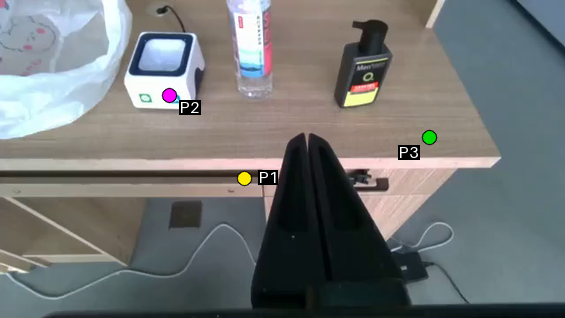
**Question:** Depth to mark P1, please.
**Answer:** approx. 50.7 centimeters

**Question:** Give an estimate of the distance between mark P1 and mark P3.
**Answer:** approx. 31.7 centimeters

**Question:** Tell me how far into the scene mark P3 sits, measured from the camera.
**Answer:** approx. 46.5 centimeters

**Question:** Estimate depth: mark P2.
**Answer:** approx. 44.6 centimeters

